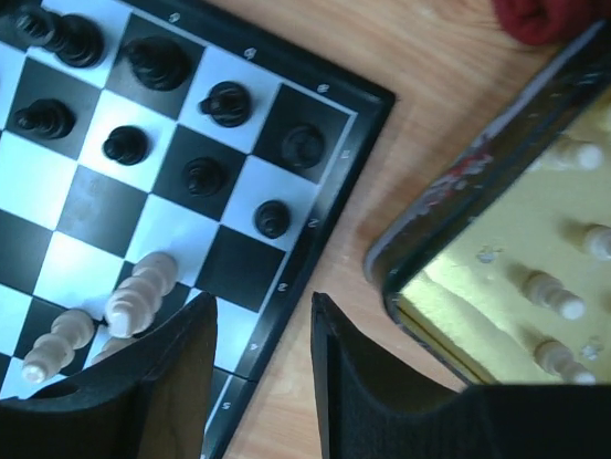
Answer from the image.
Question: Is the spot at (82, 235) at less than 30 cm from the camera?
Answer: yes

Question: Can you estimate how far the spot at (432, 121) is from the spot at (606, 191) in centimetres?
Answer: 9.0 cm

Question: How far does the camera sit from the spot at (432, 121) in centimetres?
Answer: 21.4 cm

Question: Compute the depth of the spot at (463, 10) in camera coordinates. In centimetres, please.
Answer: 20.4 cm

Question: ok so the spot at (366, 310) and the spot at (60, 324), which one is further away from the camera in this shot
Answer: the spot at (366, 310)

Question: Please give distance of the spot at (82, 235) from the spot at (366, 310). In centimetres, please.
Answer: 13.4 cm

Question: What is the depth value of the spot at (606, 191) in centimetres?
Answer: 22.7 cm

